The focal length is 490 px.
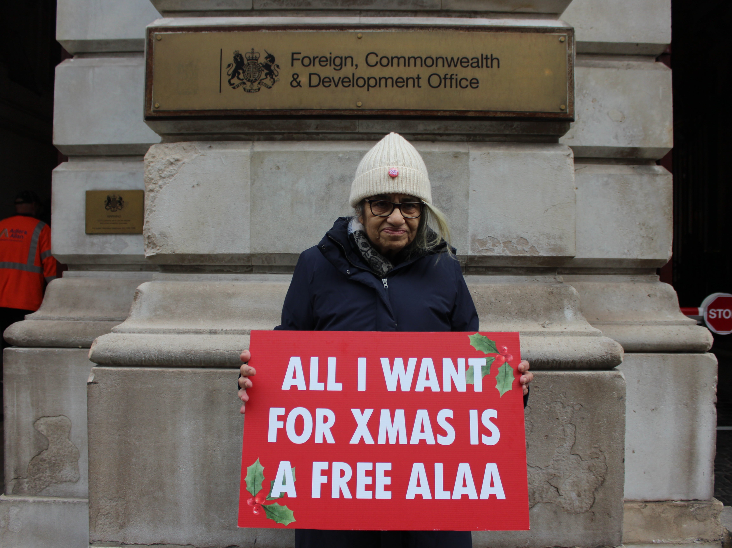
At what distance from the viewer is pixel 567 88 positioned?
9.52ft

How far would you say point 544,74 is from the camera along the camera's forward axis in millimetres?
2898

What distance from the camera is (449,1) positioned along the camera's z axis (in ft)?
9.69

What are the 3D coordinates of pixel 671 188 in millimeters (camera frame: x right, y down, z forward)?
(1975, -553, 3199)

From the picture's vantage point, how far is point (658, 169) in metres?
3.22

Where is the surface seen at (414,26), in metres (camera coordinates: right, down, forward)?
(0.28, -1.44, 2.88)

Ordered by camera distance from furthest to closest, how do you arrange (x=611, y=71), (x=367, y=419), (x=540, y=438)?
1. (x=611, y=71)
2. (x=540, y=438)
3. (x=367, y=419)

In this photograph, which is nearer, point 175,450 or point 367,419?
point 367,419

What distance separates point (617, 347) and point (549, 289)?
0.47m

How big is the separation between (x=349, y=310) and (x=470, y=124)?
1.60 meters

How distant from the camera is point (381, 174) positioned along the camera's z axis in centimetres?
189

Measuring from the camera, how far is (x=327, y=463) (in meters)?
1.85

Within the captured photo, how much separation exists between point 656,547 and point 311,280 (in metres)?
2.67

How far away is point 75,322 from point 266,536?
1.82 meters

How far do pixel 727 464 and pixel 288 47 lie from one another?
482 centimetres

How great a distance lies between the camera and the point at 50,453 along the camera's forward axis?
3.11m

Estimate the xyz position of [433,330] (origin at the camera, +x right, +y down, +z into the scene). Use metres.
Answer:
(0.27, 0.22, 1.95)

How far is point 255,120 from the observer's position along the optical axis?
2.94 meters

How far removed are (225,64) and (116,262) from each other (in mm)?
1541

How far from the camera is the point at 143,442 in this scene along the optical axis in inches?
105

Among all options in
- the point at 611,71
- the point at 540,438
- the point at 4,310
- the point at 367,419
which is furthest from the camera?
the point at 4,310
